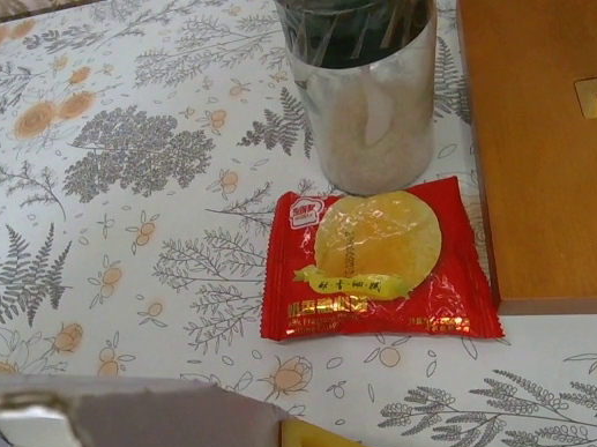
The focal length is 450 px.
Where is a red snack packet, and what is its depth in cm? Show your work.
Position in the image: (327, 288)
Edges: (268, 259), (477, 257)
Size in the image = √((477 − 268)² + (259 − 257)²) = 209 px
Physical size ≈ 10.1 cm
Depth = focal length × physical size ÷ size in the image = 450 × 10.1 ÷ 209 = 21.7 cm
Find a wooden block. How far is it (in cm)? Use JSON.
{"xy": [558, 168], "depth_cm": 20.6}
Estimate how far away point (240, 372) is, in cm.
22.7
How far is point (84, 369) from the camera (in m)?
0.256
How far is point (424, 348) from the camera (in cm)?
20.6
